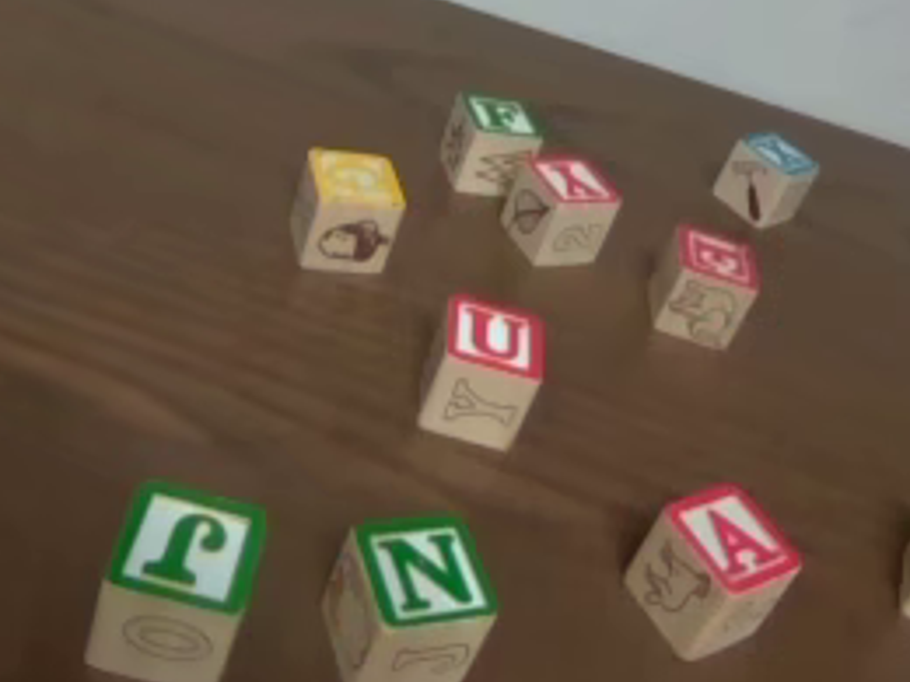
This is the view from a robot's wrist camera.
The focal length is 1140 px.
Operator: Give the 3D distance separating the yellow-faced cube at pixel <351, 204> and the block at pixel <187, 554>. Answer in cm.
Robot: about 15.6 cm
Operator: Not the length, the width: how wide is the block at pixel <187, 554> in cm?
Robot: about 3.0 cm
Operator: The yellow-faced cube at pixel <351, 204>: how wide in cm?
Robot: about 3.6 cm
